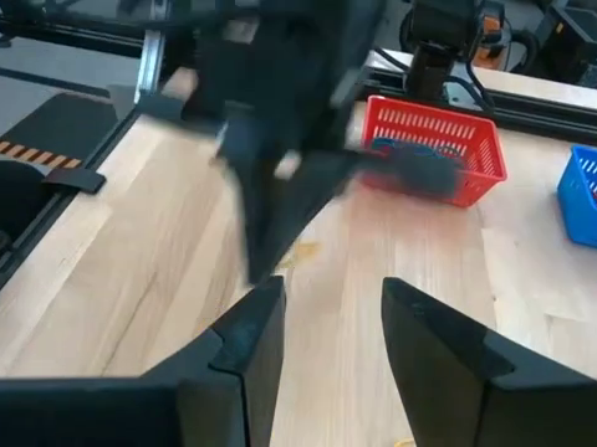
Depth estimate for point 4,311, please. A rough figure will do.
About 31 centimetres
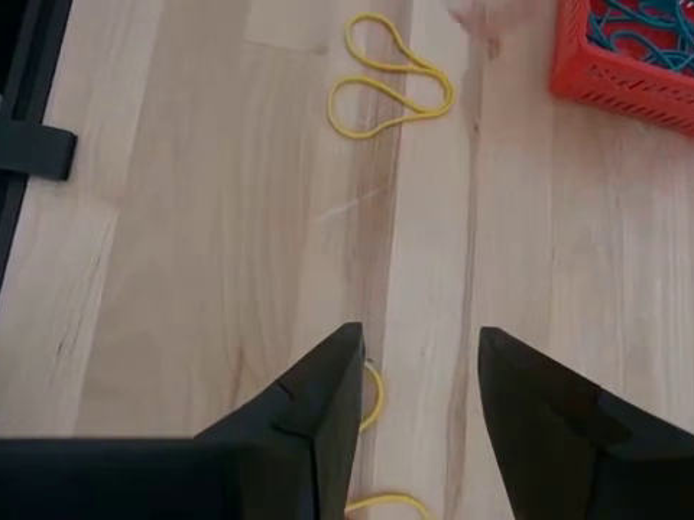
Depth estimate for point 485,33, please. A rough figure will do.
About 28 centimetres
